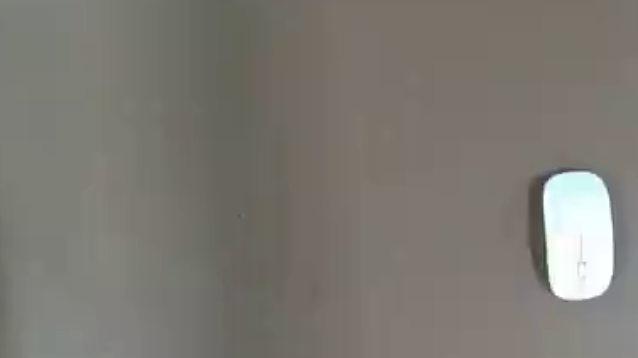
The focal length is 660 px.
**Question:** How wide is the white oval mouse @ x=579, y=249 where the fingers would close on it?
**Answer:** 58 mm

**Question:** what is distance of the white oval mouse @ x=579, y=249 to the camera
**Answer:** 560 mm

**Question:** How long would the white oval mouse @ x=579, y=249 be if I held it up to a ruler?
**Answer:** 112 mm

